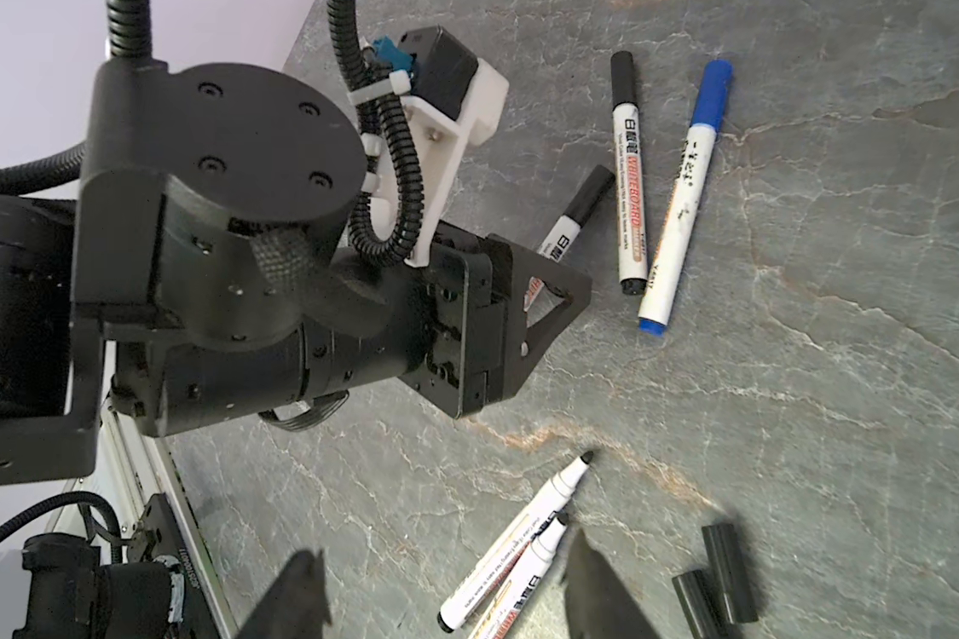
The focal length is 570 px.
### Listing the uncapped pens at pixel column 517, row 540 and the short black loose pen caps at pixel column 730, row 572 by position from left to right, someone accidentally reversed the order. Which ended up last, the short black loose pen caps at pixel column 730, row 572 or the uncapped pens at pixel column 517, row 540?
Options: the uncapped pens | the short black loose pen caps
the uncapped pens

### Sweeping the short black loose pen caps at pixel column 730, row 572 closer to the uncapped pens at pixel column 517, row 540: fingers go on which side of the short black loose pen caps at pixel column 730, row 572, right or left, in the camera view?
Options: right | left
right

